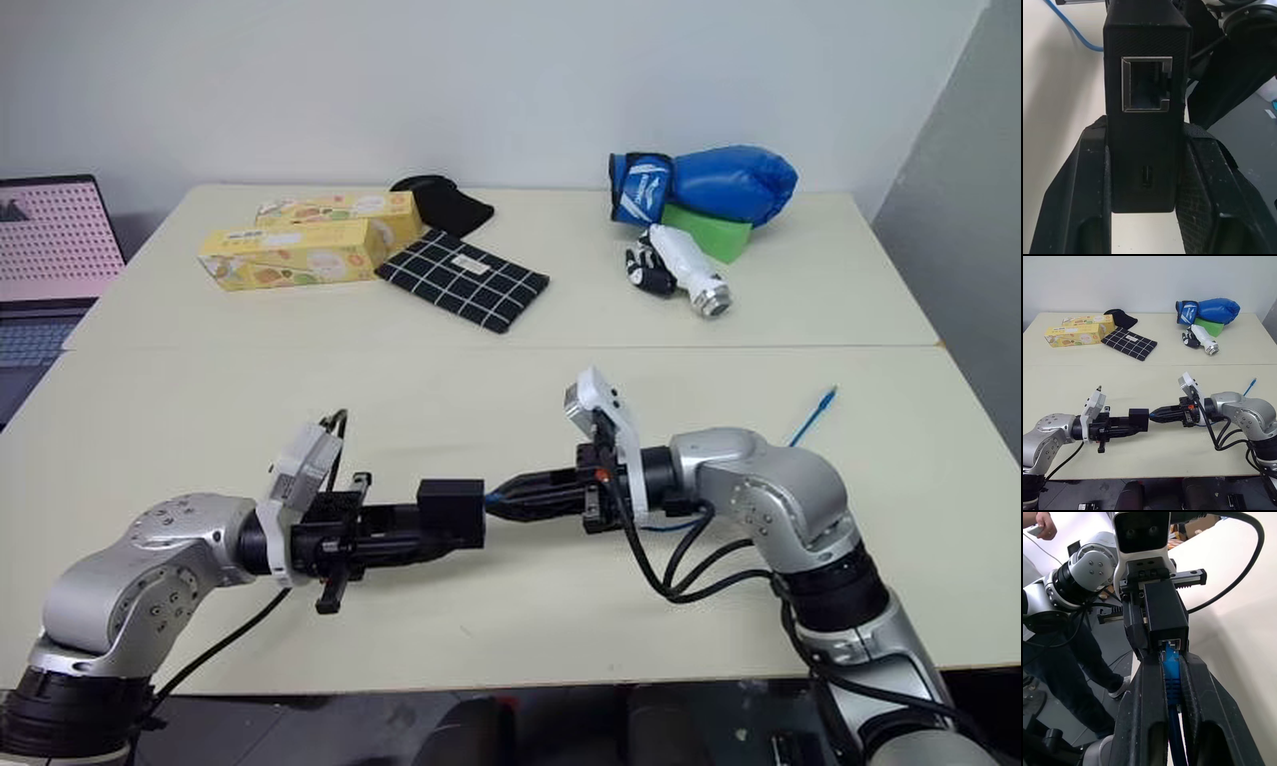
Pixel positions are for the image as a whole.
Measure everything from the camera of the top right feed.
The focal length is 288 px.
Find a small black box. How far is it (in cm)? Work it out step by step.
Location: (1144, 108)
Endpoints: (1106, 103), (1184, 103)
Apparent size = 1184 - 1106 = 78 px
True size ≈ 2.0 cm
Distance from the camera = focal length × true size / apparent size = 288 × 2.0 / 78 = 7.4 cm
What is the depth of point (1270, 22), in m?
0.315
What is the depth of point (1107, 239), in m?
0.064
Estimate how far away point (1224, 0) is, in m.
0.302
